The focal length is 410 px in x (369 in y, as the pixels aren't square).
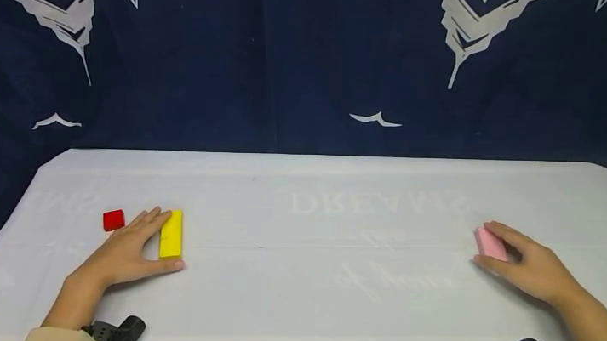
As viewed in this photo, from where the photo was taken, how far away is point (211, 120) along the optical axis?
681mm

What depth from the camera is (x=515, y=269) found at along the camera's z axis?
538mm

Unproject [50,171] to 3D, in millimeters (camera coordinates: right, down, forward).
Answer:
(-455, 2, 686)

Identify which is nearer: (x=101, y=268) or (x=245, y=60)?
(x=101, y=268)

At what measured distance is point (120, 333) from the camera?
1.458ft

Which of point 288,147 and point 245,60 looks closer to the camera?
point 245,60

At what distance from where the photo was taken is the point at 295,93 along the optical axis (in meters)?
0.635

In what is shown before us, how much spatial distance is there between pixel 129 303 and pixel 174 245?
0.342ft

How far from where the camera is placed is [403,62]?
60.2 centimetres

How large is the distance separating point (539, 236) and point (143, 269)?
56.6cm

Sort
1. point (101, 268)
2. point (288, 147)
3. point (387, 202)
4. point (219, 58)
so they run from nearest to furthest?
point (101, 268)
point (219, 58)
point (387, 202)
point (288, 147)

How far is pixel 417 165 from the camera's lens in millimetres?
752

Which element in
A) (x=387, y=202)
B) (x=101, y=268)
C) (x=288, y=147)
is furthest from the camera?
(x=288, y=147)

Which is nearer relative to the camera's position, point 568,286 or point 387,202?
point 568,286

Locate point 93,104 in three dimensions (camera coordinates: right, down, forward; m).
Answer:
(-0.353, -0.125, 0.648)

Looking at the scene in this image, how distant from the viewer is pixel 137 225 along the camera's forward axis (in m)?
0.565

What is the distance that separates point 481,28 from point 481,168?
289mm

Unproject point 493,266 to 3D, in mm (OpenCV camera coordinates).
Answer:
(244, 138, 558)

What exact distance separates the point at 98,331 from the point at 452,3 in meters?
0.610

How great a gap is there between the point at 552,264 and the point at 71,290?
22.67 inches

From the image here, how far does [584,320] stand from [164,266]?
49.1 centimetres

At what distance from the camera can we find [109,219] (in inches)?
23.68

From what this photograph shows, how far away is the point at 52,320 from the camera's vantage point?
42.2 centimetres
